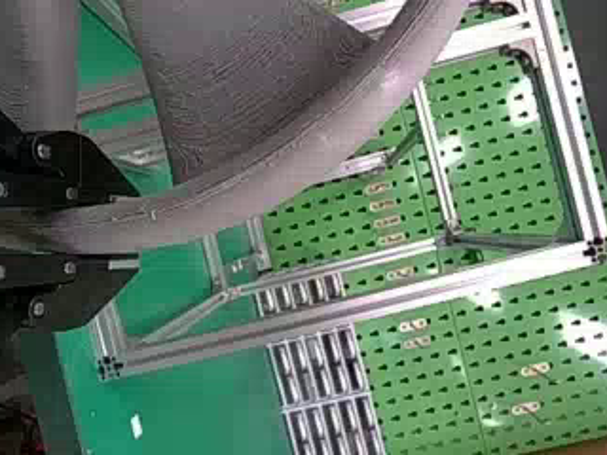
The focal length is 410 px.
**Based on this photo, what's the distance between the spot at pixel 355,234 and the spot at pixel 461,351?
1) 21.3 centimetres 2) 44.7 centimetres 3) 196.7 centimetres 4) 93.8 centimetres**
2

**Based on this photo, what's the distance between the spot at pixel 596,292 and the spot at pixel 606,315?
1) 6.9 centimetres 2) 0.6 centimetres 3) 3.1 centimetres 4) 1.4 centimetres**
1

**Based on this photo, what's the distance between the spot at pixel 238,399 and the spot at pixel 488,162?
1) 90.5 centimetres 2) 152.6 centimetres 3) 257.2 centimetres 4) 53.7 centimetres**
1

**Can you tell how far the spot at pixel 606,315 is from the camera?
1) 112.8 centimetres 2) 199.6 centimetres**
1

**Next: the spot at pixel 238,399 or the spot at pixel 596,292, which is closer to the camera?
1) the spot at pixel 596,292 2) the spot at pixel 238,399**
2

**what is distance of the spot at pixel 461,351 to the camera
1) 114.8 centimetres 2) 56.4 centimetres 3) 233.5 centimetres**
1

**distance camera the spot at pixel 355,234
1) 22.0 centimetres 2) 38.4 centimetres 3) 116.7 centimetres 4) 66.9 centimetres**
3

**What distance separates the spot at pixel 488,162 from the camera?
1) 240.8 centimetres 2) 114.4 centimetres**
2

